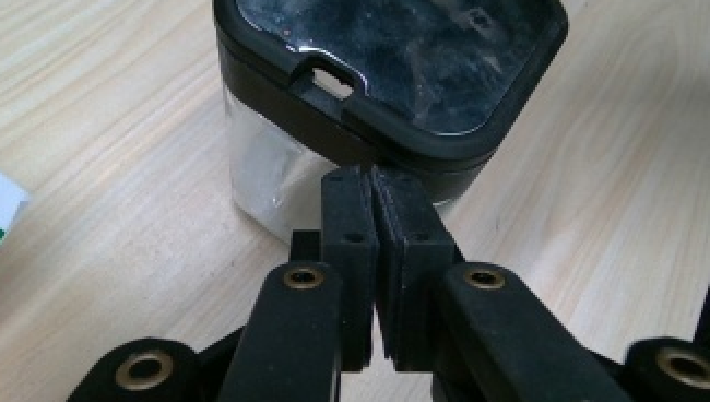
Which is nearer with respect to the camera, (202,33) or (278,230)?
(278,230)

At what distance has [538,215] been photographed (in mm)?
201

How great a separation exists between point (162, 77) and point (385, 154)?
0.148m

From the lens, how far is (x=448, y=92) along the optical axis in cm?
10.4

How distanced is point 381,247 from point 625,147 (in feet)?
0.633

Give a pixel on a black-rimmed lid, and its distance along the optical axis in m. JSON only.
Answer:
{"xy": [394, 33], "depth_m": 0.109}

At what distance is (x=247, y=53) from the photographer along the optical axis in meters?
0.101

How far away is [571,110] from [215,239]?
179 millimetres

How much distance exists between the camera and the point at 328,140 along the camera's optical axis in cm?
9.6

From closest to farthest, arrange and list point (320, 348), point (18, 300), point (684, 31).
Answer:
point (320, 348), point (18, 300), point (684, 31)

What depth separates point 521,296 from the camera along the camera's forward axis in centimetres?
7.1

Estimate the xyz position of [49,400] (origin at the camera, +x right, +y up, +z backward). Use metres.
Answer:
(-0.091, -0.060, -0.136)

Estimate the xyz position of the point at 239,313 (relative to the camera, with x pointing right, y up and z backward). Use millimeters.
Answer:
(-39, -38, -159)

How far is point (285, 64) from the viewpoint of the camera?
0.100 metres

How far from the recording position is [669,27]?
0.283 metres

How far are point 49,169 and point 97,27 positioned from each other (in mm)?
75

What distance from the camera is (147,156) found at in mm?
181

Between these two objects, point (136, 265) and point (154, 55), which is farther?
point (154, 55)
